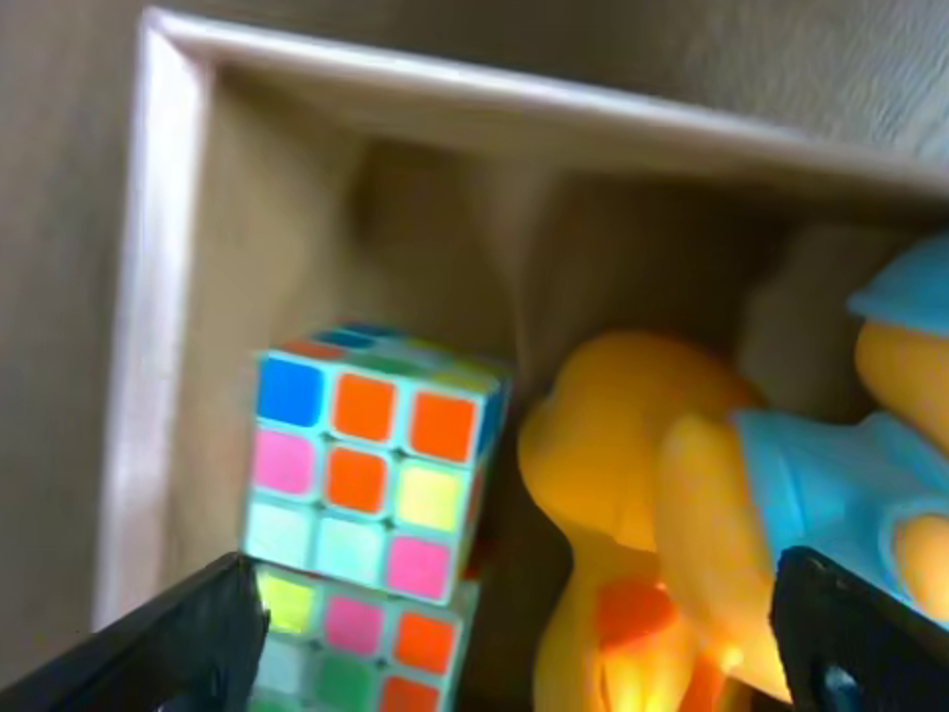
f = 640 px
Measured against the colour-tiled puzzle cube at 384,406, does the orange toy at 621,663 sit left or right in the frame?
right
Down or up in the picture: which way must the colour-tiled puzzle cube at 384,406 go to end up at the container at 503,210?
up
Does moving the gripper forward 160 millimetres result in the fingertips stopping short of the colour-tiled puzzle cube at 384,406? Write 1 for yes and 0 for no.
0
Image question: is the orange toy up or down from the container at 503,210?
down
